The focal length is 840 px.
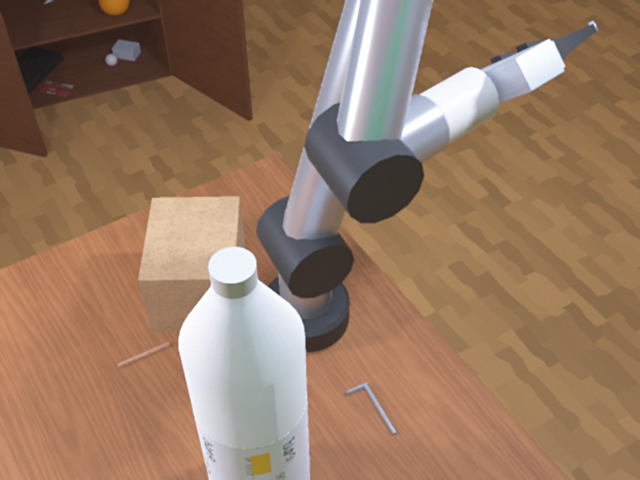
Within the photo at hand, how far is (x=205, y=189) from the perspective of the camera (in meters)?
1.018

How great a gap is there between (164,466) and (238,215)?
261 mm

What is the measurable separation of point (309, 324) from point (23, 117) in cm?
157.4

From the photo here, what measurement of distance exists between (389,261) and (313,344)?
116.9cm

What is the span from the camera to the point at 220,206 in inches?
34.54

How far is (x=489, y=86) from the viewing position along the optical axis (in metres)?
0.695

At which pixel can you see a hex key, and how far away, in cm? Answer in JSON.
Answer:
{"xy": [376, 404], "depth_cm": 81.1}

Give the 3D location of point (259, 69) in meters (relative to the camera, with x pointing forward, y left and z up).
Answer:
(2.512, 0.182, 0.512)

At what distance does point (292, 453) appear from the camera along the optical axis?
0.649 metres

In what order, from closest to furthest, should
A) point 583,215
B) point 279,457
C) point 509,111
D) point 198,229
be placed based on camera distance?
point 279,457, point 198,229, point 583,215, point 509,111

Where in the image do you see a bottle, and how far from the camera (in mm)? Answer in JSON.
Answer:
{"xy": [247, 375], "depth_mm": 553}

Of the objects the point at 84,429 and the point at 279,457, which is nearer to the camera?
the point at 279,457

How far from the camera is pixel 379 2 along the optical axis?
1.946 ft

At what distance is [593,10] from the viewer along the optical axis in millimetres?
2711

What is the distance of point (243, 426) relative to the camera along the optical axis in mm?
590

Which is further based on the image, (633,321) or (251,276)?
(633,321)

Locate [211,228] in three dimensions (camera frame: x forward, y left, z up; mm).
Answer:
(856, 111, 12)

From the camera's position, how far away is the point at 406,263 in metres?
1.993

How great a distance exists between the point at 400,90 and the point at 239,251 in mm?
183
